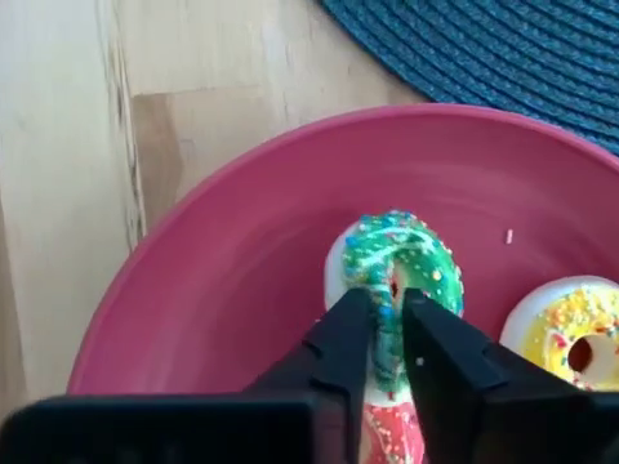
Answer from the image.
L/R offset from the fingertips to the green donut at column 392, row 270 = Right 2mm.
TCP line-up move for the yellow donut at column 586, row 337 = Right 58mm; down 13mm.
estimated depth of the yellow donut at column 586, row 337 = 117mm.
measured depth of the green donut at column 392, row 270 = 109mm.
